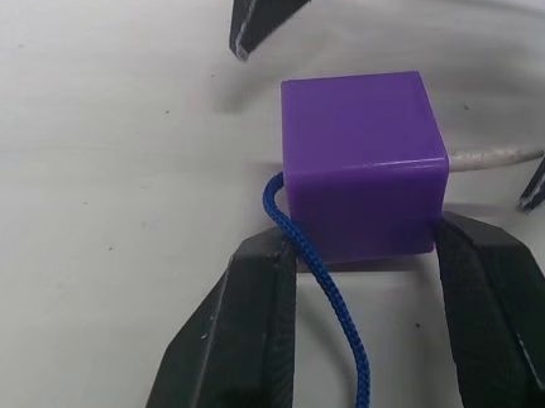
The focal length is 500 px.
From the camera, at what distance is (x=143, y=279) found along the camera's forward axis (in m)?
0.109

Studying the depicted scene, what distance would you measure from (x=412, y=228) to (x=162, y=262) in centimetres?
5.4

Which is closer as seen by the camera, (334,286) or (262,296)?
(262,296)

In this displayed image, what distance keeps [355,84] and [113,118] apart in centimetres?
7.1

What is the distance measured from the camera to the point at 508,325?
2.43 inches

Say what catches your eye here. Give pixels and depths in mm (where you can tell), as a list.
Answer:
- dark-blue lace [344,316]
- purple block [361,166]: 88 mm

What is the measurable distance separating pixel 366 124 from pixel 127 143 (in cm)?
6.8

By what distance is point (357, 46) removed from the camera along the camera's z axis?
0.156 metres

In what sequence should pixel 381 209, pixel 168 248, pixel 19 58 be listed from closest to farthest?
1. pixel 381 209
2. pixel 168 248
3. pixel 19 58

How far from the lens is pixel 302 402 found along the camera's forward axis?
91 millimetres

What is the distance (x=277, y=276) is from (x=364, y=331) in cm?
3.4

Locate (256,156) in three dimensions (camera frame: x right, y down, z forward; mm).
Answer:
(-4, -13, 131)

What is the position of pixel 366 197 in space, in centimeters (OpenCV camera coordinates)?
(1.7, -0.1, 9.0)

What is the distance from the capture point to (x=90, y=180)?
0.127 meters

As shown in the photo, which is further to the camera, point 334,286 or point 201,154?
point 201,154

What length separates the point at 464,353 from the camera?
7.6 centimetres

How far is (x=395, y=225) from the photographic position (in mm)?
94

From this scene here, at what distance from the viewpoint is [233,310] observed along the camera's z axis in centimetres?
6.9
